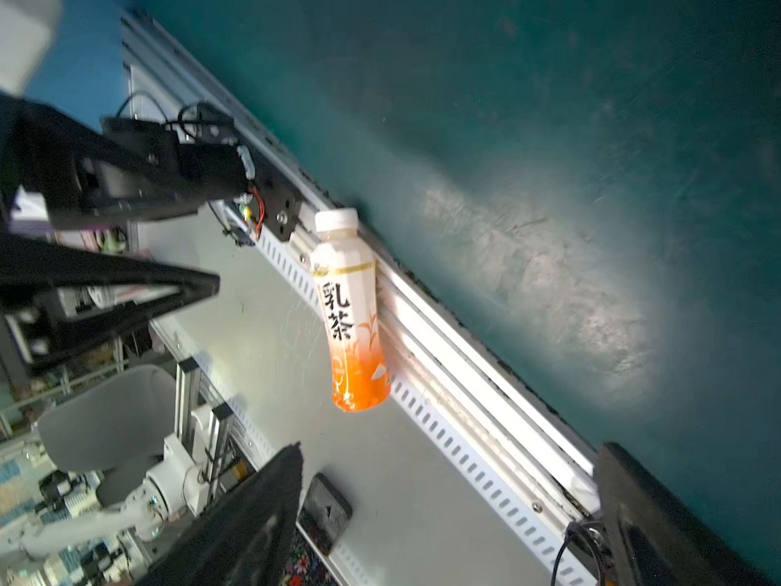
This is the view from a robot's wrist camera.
Question: Determine whether the gripper is lined up with the orange-and-white bottle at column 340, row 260 to a tolerance of 1.7 inches. Return JSON.
Answer: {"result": false}

Question: 11 inches forward along the gripper axis — would that still leave it short of the orange-and-white bottle? Return JSON.
Answer: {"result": false}

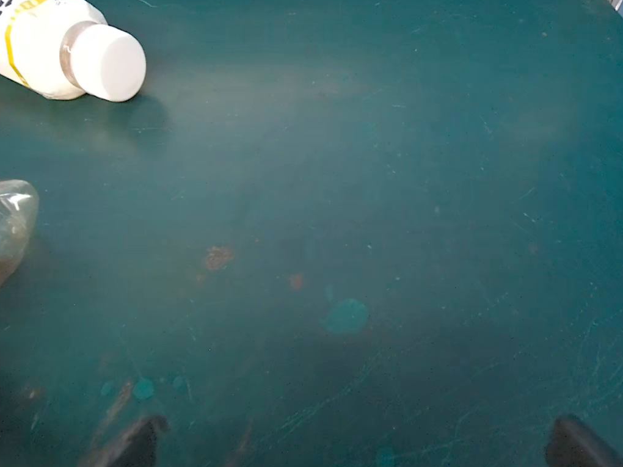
Question: 10 inches forward along the gripper axis — would that still leave it short of the white cap at column 108, row 62? Return JSON.
Answer: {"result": false}

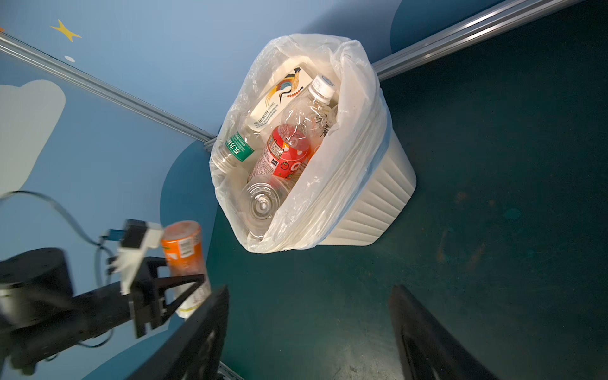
Question: 7 inches forward along the gripper axis — would that still leave it short of the white bag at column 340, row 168? Return JSON.
Answer: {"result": false}

